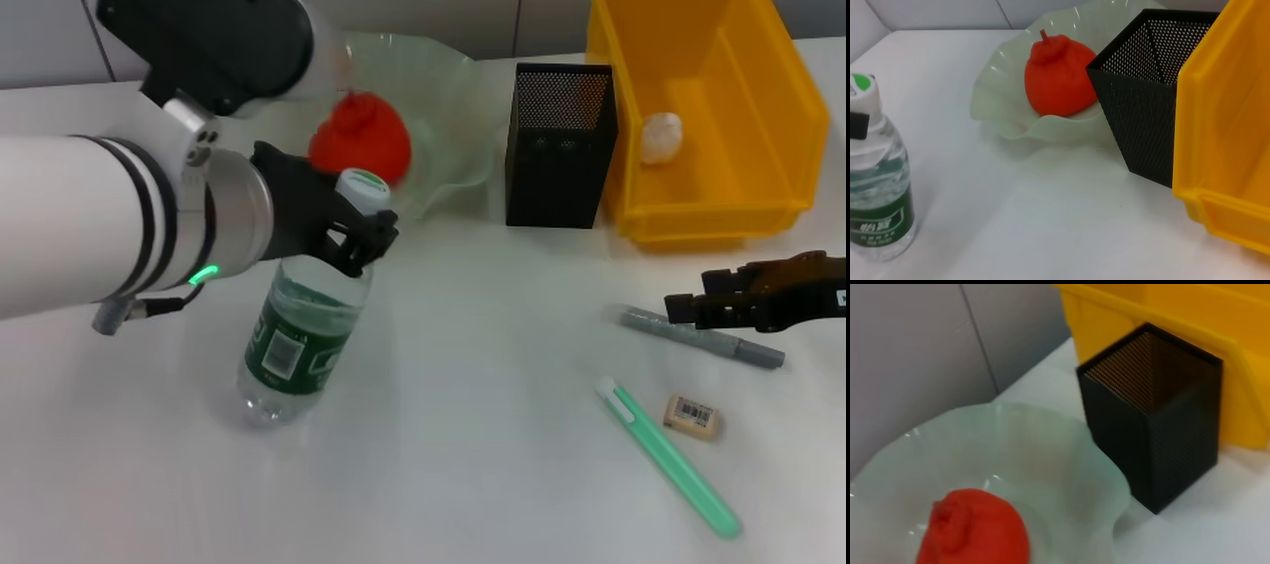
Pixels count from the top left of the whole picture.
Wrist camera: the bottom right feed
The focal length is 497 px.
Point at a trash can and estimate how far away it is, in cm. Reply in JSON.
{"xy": [1204, 293], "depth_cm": 48.6}
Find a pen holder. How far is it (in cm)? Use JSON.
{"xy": [1155, 424], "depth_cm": 31.7}
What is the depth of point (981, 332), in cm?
53.5
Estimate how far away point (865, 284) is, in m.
0.417
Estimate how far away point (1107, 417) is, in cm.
35.3
